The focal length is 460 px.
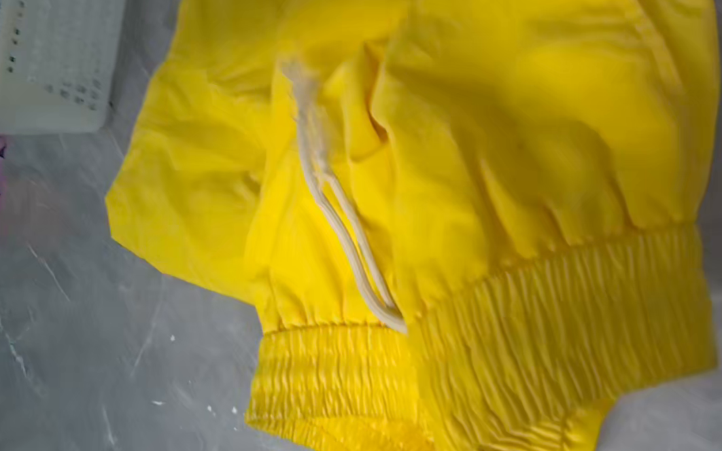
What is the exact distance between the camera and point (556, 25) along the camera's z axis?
183 mm

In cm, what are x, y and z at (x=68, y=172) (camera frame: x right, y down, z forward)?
(-30.9, -5.0, 53.6)

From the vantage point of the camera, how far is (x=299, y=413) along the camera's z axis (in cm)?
24.6

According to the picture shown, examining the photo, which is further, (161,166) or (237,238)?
(161,166)

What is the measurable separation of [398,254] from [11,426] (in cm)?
56.3

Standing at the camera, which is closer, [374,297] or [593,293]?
[593,293]

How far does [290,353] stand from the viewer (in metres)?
0.26

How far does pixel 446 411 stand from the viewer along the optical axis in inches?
5.73

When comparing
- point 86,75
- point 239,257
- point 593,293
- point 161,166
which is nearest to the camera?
point 593,293

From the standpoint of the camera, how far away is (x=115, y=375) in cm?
43.4

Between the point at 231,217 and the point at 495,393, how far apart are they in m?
0.26

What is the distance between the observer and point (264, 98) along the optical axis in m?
0.35

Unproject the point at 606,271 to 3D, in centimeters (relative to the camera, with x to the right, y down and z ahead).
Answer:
(8.0, 1.4, 13.8)

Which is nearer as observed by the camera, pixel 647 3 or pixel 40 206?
pixel 647 3

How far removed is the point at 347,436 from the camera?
254 millimetres

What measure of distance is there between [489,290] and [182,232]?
0.29m

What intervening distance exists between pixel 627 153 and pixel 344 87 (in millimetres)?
130

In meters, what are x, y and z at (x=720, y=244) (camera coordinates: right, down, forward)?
(0.161, 0.008, 0.186)

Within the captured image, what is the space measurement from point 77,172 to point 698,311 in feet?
1.86

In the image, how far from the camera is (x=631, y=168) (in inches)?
5.85

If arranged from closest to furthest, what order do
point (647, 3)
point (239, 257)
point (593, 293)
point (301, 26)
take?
1. point (593, 293)
2. point (647, 3)
3. point (301, 26)
4. point (239, 257)

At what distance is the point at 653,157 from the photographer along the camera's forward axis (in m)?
0.15

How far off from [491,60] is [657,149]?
2.98 inches
